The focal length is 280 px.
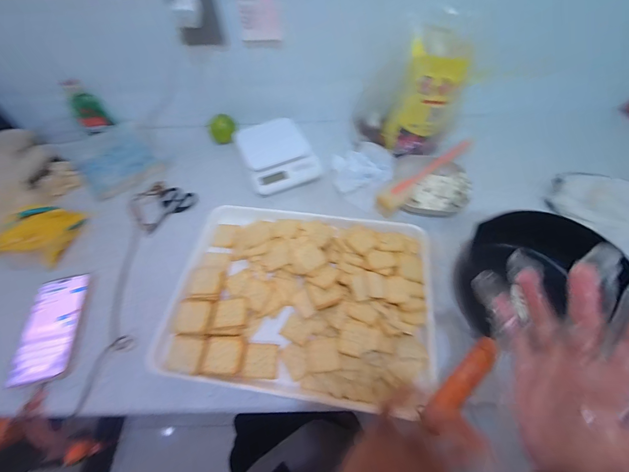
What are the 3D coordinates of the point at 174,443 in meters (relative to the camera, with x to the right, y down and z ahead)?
(-0.643, 0.953, 1.293)

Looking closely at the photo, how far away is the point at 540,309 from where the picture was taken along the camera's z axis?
0.755ft

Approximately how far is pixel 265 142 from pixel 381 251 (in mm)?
349

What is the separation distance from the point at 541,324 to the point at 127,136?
82.0cm

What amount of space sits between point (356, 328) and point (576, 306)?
0.798 feet

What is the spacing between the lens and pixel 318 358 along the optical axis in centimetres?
39.0

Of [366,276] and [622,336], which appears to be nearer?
[622,336]

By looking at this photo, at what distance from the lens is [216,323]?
412mm

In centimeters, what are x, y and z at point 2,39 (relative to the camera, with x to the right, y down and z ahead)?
(-60.7, -38.2, 54.6)

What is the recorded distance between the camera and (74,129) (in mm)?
674

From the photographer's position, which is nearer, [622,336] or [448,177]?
[622,336]

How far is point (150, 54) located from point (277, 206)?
0.424 m

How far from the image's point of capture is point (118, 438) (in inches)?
44.24

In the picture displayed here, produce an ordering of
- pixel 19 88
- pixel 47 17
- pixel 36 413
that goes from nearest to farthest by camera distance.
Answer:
pixel 36 413 < pixel 47 17 < pixel 19 88

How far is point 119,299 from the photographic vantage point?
1.537ft

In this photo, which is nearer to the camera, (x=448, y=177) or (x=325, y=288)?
(x=325, y=288)

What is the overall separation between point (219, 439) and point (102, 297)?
1.355 metres

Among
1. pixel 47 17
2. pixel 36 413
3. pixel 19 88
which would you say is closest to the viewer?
pixel 36 413

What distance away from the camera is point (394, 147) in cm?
59.0

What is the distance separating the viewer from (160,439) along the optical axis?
1.260m

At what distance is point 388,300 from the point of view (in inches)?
16.60

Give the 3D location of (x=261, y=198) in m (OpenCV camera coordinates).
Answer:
(-0.105, -0.073, 0.554)

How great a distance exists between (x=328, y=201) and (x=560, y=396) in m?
0.430
